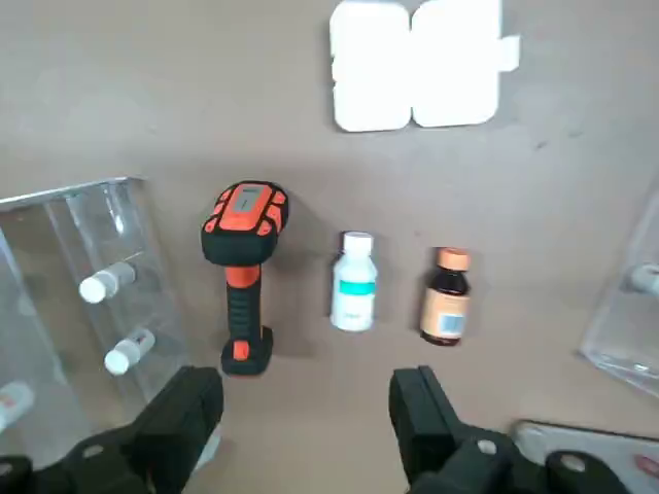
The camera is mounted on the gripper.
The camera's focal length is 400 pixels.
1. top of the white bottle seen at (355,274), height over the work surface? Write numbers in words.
Four centimetres
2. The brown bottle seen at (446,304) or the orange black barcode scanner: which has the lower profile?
The brown bottle
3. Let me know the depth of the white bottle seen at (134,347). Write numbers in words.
Forty-five centimetres
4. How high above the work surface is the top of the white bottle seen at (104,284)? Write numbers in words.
Six centimetres
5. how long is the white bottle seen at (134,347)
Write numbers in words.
Six centimetres
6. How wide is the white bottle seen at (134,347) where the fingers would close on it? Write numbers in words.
Three centimetres
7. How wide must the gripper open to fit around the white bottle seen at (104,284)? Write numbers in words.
Three centimetres
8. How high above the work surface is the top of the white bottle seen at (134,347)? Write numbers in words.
Six centimetres
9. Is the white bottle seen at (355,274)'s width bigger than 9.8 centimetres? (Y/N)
N
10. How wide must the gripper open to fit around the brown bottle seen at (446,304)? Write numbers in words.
Four centimetres
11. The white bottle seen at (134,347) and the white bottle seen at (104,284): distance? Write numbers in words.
Eight centimetres
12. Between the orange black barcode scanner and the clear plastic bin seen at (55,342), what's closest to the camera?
The orange black barcode scanner
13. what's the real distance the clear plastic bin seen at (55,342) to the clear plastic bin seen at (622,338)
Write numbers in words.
Sixty-eight centimetres
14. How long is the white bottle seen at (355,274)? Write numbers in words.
Ten centimetres
